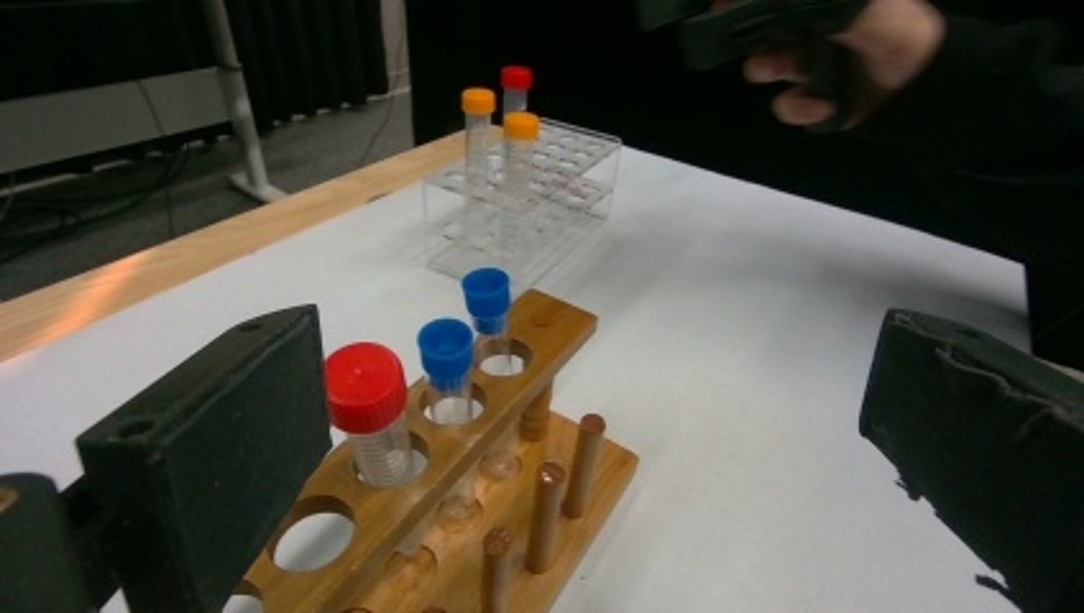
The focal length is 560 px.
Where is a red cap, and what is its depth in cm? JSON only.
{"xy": [364, 369], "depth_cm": 13.6}
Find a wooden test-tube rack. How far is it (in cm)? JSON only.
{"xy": [548, 325], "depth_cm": 23.1}
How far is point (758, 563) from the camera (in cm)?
24.3
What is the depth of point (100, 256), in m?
1.476
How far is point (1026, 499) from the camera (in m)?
0.063
